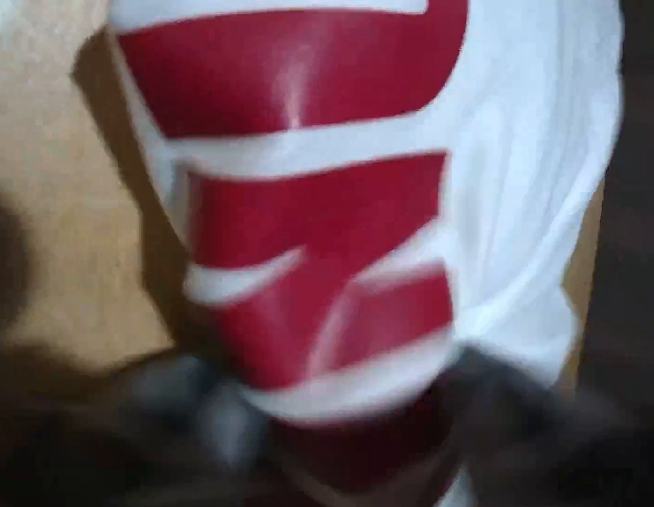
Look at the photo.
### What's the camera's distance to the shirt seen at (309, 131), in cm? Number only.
5.9

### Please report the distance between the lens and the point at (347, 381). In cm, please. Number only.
7.6

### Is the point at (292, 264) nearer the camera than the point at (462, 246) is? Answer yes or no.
Yes

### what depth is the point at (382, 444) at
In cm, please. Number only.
8.1

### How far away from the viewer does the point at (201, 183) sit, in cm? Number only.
6.2

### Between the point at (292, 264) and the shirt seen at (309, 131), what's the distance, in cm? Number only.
2.0

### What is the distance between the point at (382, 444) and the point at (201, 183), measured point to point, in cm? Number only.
5.4

